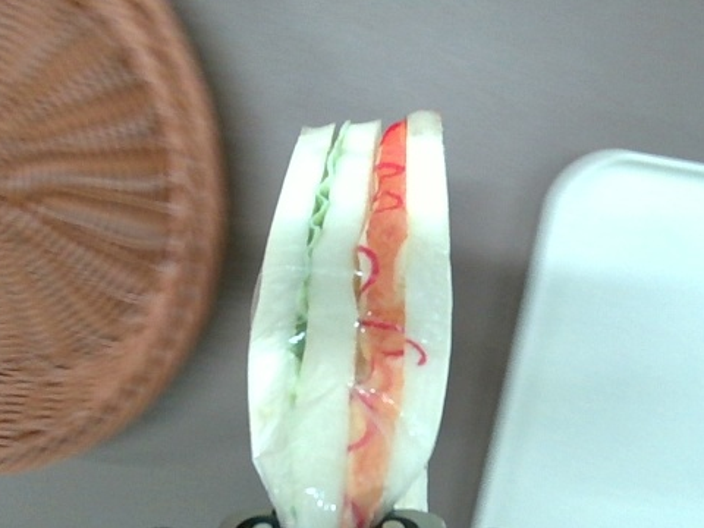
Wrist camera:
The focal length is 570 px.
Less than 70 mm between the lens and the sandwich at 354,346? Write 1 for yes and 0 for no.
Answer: 0
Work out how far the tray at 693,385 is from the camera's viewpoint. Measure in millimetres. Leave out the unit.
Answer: 296
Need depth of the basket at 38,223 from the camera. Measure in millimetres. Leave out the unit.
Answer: 305
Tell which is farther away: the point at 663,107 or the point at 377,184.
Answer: point at 663,107
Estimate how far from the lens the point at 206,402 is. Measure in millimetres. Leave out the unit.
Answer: 329
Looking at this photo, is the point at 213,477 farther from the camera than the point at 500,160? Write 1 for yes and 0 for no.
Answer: 1
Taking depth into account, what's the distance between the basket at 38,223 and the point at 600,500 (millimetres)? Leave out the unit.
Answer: 345
